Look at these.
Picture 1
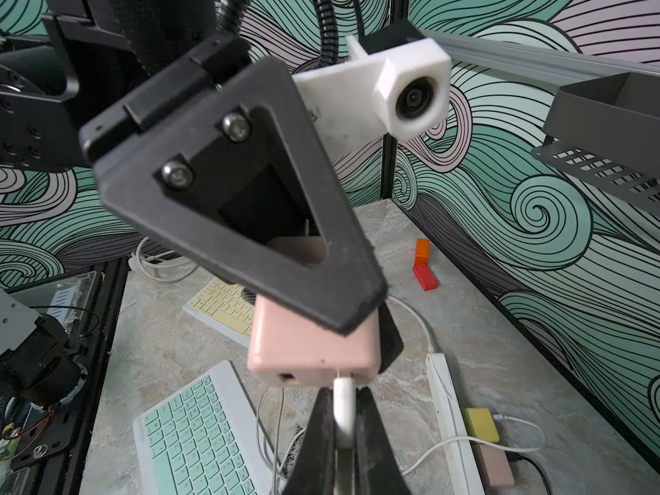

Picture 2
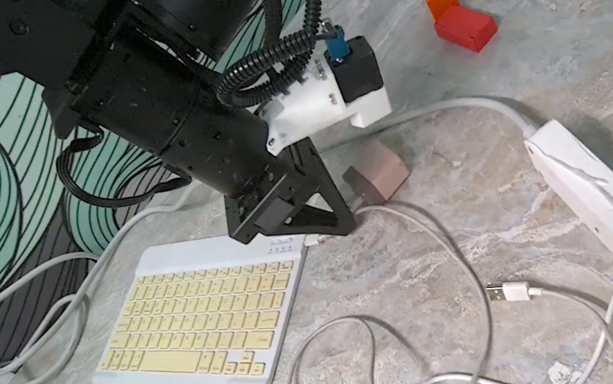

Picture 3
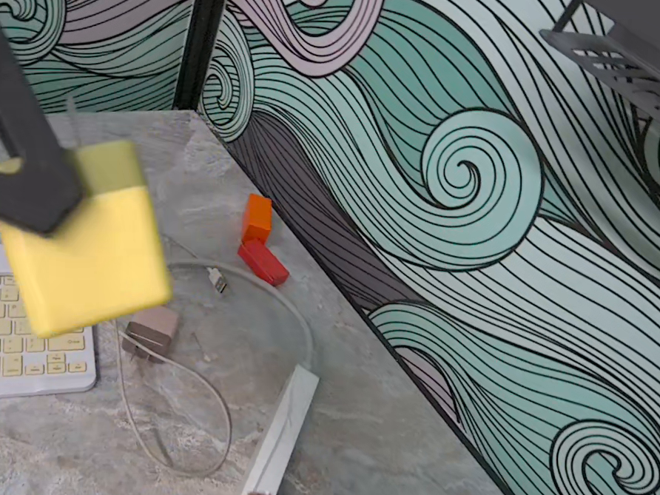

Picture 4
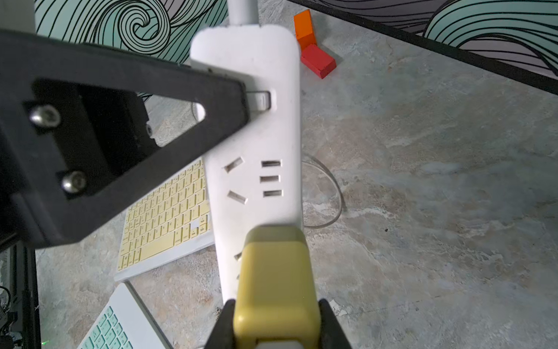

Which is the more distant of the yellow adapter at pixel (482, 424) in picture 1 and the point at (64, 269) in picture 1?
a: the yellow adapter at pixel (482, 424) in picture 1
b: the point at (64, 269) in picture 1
b: the point at (64, 269) in picture 1
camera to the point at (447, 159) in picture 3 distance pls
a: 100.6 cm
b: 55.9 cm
b: 55.9 cm
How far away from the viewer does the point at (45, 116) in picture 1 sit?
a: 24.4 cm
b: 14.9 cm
b: 14.9 cm
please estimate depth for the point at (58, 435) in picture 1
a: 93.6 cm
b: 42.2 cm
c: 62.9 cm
b: 42.2 cm
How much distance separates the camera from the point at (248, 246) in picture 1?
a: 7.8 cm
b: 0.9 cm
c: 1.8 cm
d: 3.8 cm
a: 7.8 cm
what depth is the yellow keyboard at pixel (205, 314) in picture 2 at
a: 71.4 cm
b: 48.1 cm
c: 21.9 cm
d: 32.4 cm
b: 48.1 cm
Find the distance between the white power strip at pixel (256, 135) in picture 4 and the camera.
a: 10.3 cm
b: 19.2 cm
a: 10.3 cm
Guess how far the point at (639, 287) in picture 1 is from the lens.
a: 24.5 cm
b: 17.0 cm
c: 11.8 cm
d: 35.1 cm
d: 35.1 cm
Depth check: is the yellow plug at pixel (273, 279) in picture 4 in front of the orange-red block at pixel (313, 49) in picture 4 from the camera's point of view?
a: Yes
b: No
a: Yes
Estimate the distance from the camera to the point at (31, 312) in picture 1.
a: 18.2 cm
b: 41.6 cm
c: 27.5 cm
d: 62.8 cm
b: 41.6 cm
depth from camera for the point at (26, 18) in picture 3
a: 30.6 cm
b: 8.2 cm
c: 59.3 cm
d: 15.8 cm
c: 59.3 cm
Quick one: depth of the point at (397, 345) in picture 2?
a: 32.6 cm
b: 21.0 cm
a: 32.6 cm
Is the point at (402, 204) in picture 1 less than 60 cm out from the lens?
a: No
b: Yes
a: No
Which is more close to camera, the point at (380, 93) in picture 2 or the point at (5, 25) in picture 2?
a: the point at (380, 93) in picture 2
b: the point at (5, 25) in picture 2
b: the point at (5, 25) in picture 2
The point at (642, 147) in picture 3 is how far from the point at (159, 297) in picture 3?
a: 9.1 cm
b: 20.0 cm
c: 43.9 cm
c: 43.9 cm
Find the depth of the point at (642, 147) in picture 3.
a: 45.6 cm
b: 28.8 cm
a: 45.6 cm
